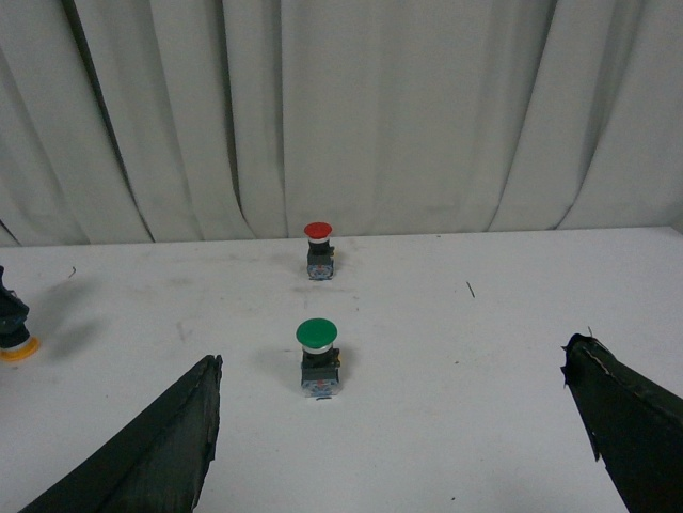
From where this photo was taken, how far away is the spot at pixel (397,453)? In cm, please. 36.9
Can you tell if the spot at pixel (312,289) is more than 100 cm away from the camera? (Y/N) N
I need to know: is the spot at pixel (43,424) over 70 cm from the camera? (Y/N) N
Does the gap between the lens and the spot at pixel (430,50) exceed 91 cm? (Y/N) N
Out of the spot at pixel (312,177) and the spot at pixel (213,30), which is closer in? spot at pixel (213,30)
